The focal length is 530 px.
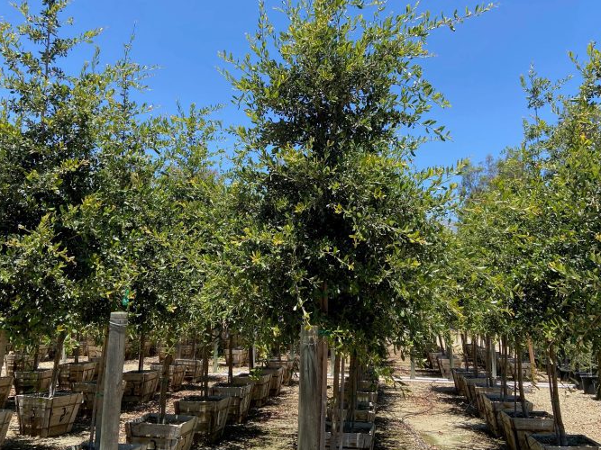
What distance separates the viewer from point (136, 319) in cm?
745

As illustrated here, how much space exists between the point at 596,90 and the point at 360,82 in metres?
2.45

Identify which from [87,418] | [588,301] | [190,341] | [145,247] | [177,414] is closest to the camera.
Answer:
[588,301]

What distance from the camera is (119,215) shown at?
21.1ft

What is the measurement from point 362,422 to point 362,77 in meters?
6.81

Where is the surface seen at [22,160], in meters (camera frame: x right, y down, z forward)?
(-3.22, -0.75, 6.20)

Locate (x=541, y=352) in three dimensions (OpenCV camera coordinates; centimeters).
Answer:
(353, 186, 769)

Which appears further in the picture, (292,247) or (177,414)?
(177,414)

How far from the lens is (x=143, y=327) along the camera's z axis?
7499 millimetres

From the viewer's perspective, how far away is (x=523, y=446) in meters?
9.55

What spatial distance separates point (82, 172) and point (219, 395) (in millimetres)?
7210

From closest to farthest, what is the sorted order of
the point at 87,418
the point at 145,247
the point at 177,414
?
the point at 145,247 → the point at 177,414 → the point at 87,418

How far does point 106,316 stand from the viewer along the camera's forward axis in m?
6.63

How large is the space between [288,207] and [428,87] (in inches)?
77.2

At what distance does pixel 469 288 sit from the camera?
18.7ft

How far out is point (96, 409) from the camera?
7.56m

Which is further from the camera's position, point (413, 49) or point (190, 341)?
point (190, 341)

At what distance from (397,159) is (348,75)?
3.65 ft

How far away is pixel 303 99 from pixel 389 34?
3.82ft

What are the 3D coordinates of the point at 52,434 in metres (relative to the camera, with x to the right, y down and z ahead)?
(-4.94, 4.17, 10.76)

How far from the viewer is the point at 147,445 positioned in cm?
820

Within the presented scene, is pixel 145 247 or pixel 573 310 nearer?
pixel 573 310

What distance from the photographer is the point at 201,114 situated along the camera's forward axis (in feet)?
35.9
